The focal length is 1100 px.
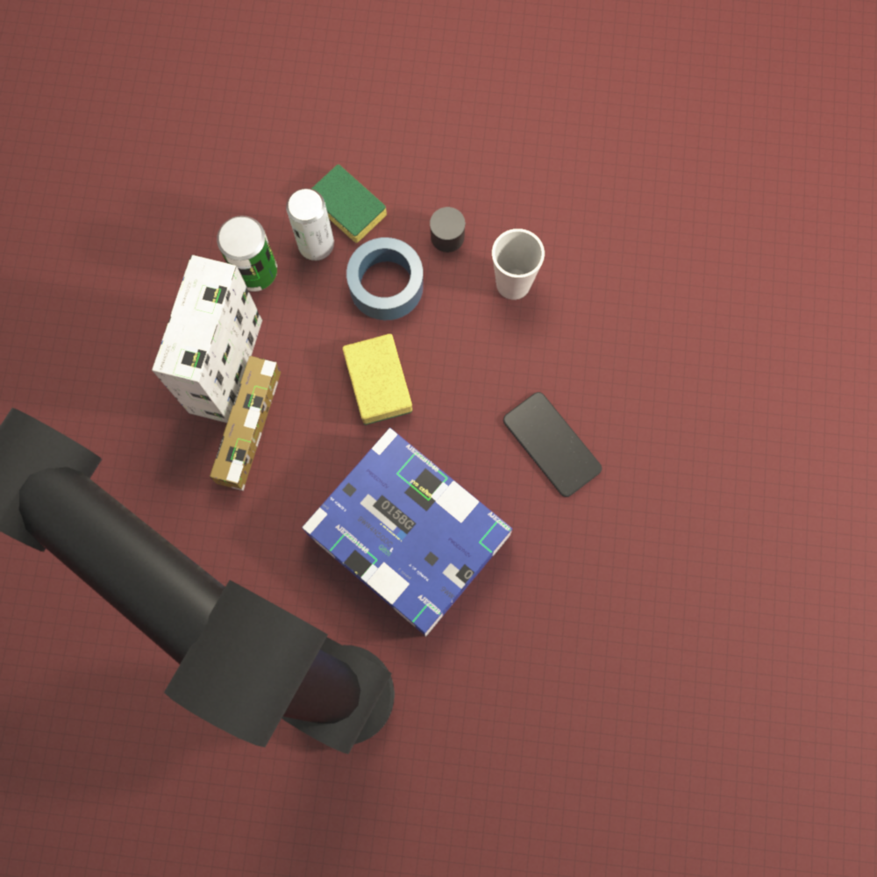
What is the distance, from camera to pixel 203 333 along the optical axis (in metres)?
1.38

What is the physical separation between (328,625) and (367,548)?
0.13m

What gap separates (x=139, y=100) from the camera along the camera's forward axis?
66.52 inches

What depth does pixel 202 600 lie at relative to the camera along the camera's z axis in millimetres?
937

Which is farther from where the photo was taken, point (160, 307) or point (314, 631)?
point (160, 307)

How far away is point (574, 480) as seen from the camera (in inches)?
60.36

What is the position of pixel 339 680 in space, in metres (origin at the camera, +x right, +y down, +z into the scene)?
(-0.104, 0.254, 1.151)

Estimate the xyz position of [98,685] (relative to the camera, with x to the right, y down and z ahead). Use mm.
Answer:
(-458, 333, 1478)

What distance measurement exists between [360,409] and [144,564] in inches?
23.91

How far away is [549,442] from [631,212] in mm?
379

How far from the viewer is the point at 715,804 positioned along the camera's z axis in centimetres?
143.6

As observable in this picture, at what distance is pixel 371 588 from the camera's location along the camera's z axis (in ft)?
4.80

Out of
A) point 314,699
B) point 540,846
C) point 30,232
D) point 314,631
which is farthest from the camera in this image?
point 30,232

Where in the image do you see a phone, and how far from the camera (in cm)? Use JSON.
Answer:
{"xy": [552, 444], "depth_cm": 154.6}

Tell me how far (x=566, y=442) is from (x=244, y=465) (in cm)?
45.1

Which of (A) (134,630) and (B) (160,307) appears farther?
(B) (160,307)

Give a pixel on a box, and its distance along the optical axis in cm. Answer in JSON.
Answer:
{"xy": [407, 531], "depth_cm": 146.1}

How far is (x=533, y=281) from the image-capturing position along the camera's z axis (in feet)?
5.29

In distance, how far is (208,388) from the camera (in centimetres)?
141.6
